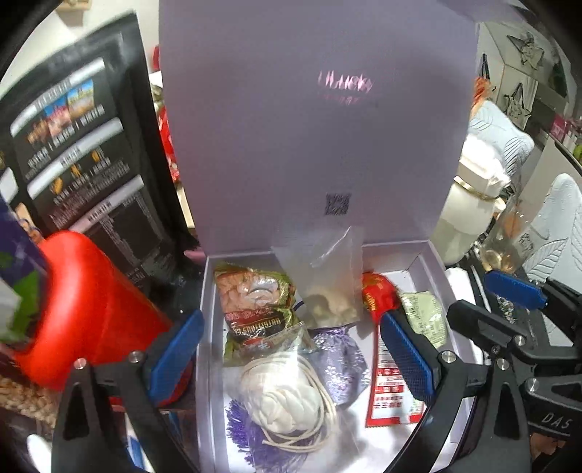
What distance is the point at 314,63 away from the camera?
0.310 ft

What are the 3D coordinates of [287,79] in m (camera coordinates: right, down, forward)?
(-0.001, -0.094, 0.101)

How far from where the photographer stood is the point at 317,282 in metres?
0.163

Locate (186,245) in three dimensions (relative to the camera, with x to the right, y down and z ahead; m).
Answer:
(-0.107, -0.001, 0.214)

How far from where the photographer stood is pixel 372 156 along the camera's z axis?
138 millimetres

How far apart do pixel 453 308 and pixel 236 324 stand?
5.83 inches

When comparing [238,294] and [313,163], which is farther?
[238,294]

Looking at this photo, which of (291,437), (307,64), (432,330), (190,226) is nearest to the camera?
(307,64)

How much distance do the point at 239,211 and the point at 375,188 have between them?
0.339 feet

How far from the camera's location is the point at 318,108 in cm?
11.5

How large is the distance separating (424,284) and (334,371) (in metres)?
0.138

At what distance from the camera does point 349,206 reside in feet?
0.544

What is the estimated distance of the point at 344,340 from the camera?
6.50 inches

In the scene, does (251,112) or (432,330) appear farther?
(432,330)

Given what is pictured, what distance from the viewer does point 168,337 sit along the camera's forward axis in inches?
3.21

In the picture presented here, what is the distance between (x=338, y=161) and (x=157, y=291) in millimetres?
206

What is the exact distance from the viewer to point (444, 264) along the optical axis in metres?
0.232

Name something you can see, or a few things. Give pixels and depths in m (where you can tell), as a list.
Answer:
- open lilac box (429,262): 0.200 m
- clear pouch (327,280)
- pale green sachet (426,317): 0.165 m
- red wrapper (377,295): 0.180 m
- red container (91,309)
- purple pouch (338,357): 0.155 m
